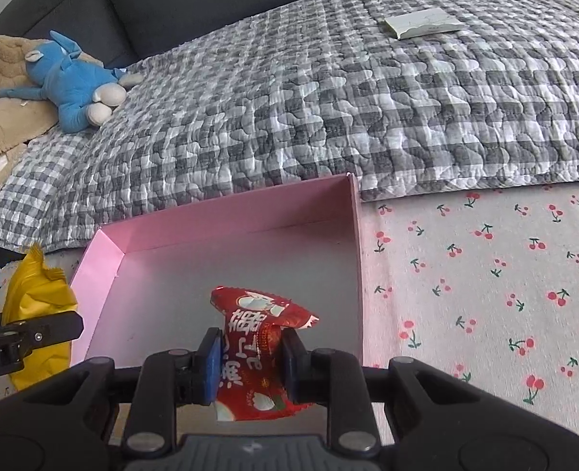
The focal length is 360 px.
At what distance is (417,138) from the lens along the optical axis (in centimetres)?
26.6

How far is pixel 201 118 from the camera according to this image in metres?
0.364

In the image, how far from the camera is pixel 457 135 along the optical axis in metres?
0.256

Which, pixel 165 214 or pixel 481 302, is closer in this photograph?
pixel 481 302

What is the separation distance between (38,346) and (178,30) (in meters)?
0.711

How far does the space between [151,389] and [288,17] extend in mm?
625

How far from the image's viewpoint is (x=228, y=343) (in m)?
0.128

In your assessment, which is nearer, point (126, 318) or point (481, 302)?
point (481, 302)

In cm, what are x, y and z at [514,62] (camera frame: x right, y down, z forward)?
(21.0, -15.8, 25.3)

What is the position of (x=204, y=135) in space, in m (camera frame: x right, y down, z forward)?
(-0.083, -0.100, 0.341)

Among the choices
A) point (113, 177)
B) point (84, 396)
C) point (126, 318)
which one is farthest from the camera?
point (113, 177)

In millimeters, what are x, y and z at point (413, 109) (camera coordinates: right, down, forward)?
(103, -102, 269)

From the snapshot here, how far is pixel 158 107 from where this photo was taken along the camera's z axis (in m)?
0.446

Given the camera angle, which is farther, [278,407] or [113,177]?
[113,177]

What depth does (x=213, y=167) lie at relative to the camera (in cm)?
32.8

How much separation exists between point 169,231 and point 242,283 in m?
0.096

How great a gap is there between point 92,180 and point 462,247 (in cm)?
41.0

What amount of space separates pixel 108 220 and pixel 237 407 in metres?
0.321

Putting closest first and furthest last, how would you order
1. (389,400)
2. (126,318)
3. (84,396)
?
(84,396), (389,400), (126,318)

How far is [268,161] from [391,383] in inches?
9.73

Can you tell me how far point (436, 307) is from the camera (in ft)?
0.728

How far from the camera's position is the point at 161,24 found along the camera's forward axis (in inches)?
25.50

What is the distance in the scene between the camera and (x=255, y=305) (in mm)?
138
